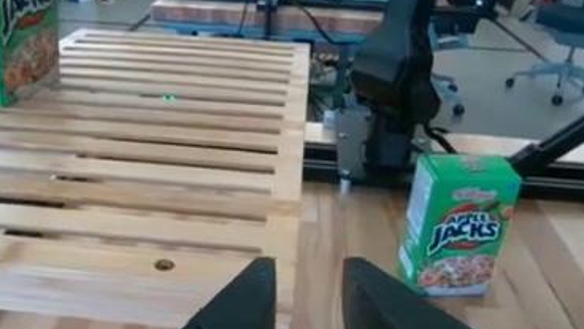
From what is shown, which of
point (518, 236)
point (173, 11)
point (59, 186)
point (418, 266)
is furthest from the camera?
point (173, 11)

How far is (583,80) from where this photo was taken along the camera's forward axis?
3.675 metres

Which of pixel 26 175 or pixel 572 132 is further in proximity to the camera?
pixel 572 132

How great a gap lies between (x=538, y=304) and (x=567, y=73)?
144.97 inches

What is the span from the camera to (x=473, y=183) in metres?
0.416

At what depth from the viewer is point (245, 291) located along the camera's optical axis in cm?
8.4

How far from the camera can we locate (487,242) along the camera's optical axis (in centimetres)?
44.1

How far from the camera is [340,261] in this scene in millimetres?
500

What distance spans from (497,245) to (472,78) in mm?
3628

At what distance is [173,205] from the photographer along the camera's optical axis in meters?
0.258

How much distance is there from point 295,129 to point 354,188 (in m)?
0.289

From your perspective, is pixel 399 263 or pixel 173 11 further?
pixel 173 11

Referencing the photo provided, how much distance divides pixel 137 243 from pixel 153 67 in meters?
0.258

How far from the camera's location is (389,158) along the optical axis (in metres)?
0.623

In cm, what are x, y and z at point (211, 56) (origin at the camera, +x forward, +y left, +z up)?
(49.4, 7.7, 10.2)

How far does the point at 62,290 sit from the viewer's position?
0.211 meters

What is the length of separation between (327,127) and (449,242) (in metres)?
0.362

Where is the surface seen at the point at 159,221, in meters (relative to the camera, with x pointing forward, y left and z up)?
(0.244, 0.064, -0.028)

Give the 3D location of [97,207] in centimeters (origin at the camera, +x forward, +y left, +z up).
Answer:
(25.7, 10.0, -2.2)

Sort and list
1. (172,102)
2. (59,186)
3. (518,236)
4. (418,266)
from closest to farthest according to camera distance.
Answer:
(59,186) < (172,102) < (418,266) < (518,236)

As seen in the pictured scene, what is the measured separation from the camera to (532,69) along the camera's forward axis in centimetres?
371.5

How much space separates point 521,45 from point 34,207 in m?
4.900
